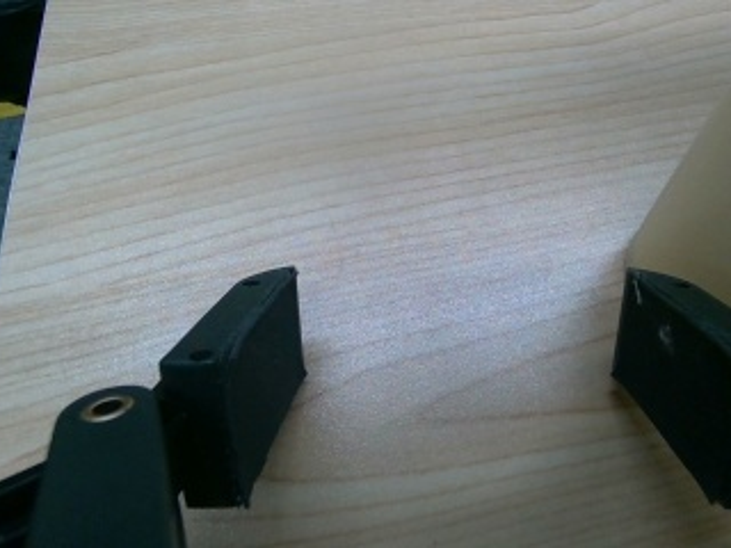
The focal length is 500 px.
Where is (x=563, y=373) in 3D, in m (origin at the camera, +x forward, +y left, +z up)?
(0.104, -0.043, -0.022)

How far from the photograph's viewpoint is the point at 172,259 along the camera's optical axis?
0.121m

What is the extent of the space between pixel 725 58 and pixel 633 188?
0.076m

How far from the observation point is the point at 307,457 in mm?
97

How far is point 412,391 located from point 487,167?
0.219ft

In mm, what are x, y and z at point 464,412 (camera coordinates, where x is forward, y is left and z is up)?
(100, -21, -28)

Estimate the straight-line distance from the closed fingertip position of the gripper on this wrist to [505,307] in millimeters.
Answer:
12

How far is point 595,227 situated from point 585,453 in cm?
5.8

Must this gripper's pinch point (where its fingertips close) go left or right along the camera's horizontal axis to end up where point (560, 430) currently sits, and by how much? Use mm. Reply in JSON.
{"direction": "right", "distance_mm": 19}

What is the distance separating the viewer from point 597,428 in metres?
0.097

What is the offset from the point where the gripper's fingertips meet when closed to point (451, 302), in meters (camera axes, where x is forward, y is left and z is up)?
(0.001, 0.001, 0.001)

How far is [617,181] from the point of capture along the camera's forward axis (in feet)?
0.429

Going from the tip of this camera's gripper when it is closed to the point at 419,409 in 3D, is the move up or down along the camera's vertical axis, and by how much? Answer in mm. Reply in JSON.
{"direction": "down", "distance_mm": 20}

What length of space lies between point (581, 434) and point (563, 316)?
0.027 meters

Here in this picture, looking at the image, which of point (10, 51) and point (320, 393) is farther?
point (10, 51)

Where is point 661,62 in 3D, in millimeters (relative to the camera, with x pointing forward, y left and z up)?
(157, -99, 71)

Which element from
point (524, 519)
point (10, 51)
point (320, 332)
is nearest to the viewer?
point (524, 519)

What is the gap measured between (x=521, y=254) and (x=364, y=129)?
0.058 metres

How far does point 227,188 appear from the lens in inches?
5.21

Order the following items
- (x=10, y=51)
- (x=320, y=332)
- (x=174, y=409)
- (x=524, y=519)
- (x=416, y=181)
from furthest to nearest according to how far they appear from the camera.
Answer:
(x=10, y=51), (x=416, y=181), (x=320, y=332), (x=524, y=519), (x=174, y=409)

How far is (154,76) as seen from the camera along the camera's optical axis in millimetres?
155

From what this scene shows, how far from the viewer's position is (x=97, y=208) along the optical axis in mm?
130

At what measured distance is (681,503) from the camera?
0.293 ft

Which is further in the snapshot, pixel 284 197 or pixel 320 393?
pixel 284 197

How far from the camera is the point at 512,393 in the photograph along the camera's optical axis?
4.01 inches

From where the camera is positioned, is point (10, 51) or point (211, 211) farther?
point (10, 51)
